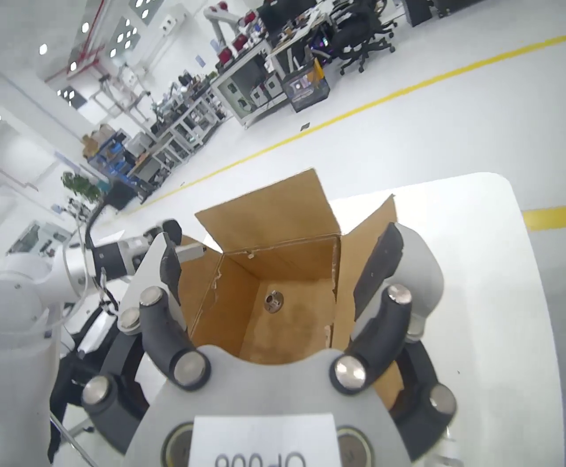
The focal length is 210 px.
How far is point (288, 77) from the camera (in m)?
2.649
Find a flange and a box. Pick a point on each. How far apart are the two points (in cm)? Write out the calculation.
Flange: at (272, 302), depth ≈ 53.5 cm
Box: at (265, 213), depth ≈ 37.2 cm
Gap across the image ≈ 21.2 cm
Depth gap = 53.5 - 37.2 = 16.3 cm
Distance = √(gap across the image² + depth gap²) = √(21.2² + 16.3²) = 26.7 cm
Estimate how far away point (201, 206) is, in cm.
284.5
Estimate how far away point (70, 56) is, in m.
4.923
